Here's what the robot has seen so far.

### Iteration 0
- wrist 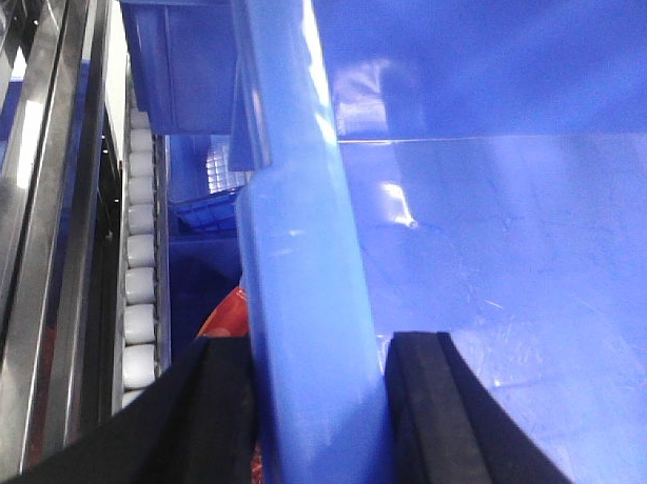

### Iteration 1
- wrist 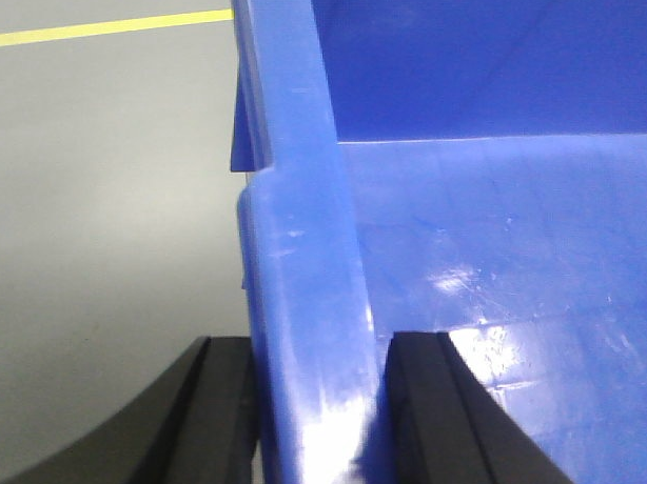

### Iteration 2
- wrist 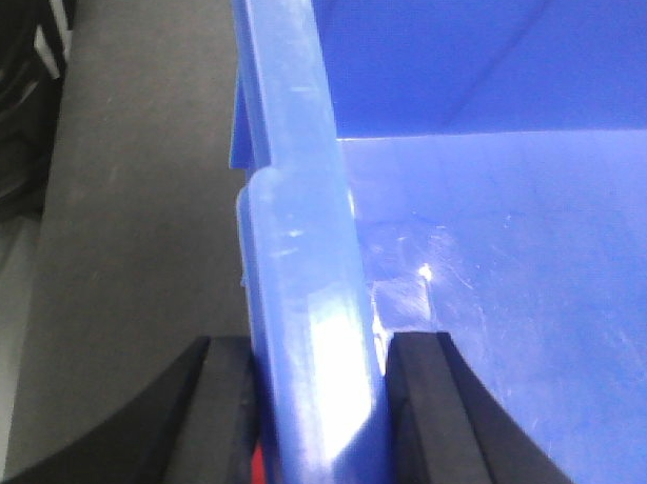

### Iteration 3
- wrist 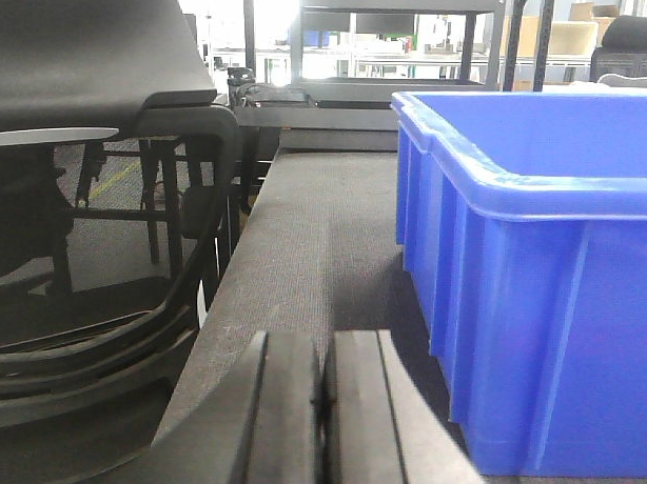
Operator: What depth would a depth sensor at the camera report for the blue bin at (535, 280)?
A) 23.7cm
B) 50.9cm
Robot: A) 23.7cm
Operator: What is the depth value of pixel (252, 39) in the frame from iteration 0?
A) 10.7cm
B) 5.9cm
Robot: A) 10.7cm
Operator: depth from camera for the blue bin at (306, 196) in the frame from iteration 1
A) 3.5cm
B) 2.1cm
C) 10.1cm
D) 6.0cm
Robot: C) 10.1cm
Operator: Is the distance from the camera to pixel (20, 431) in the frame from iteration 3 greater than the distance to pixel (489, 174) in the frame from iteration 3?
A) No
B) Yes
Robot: B) Yes
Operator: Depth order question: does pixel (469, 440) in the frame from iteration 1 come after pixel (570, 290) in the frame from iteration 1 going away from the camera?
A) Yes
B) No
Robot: B) No
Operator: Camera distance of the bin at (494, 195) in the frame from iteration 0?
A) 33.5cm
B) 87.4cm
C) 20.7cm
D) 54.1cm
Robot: A) 33.5cm
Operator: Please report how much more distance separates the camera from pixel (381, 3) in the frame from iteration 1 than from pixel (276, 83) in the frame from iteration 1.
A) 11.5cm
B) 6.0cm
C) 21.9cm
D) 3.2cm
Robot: A) 11.5cm
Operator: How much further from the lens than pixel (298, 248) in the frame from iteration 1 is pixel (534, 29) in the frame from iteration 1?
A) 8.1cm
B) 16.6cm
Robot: B) 16.6cm
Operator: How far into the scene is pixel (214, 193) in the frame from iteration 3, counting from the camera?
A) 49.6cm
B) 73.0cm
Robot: B) 73.0cm
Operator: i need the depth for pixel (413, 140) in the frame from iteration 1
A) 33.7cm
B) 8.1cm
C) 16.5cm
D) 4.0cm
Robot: A) 33.7cm
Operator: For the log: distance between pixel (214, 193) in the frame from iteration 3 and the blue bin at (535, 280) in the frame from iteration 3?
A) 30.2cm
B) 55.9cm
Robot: B) 55.9cm
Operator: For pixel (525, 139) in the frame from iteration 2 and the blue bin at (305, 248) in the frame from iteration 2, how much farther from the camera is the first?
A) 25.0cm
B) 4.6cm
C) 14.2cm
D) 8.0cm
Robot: A) 25.0cm
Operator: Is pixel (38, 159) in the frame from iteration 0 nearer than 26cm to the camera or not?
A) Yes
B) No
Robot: B) No
